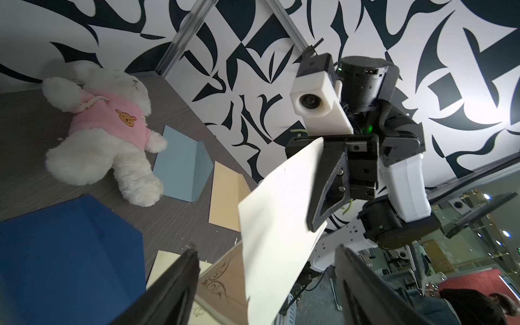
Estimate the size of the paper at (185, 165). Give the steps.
Physical span ≈ 16.0 cm
Opposite edges: (156, 157), (210, 173)
Span in pixels = √((210 − 156)² + (173 − 157)²) = 56 px
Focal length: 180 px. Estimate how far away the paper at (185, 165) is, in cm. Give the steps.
Distance from the camera = focal length × physical span / span in pixels = 180 × 16.0 / 56 = 51.4 cm
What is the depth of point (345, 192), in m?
0.197
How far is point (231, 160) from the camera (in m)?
0.741
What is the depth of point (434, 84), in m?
0.563
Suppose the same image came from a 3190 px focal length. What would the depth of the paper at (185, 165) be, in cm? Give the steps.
Distance from the camera = focal length × physical span / span in pixels = 3190 × 16.0 / 56 = 911.4 cm
